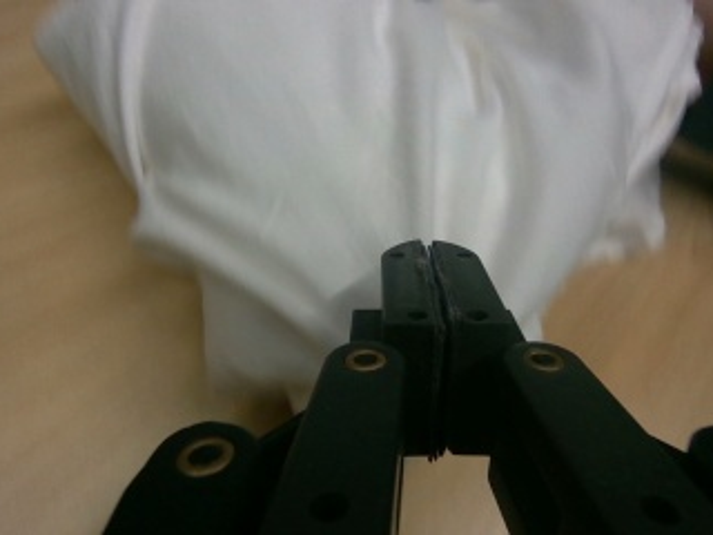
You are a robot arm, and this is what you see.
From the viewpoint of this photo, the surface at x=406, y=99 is 158 millimeters away.
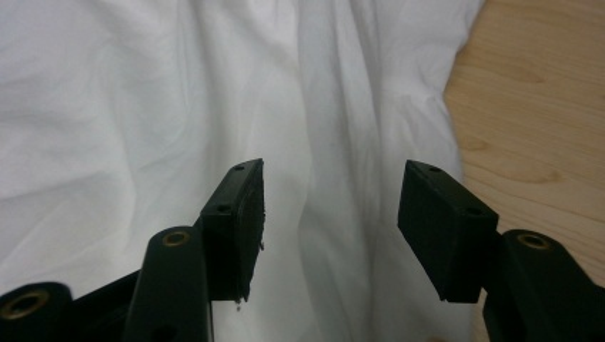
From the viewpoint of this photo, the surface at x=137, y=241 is 139 millimeters away.
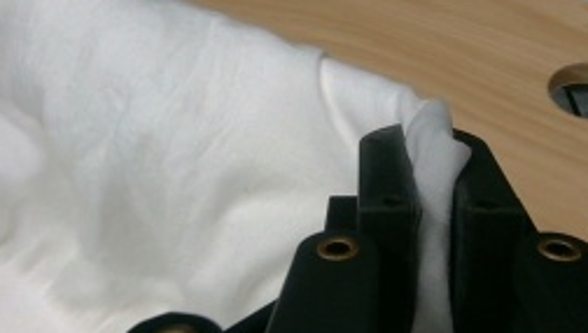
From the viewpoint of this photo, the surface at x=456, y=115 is 283 millimeters away.
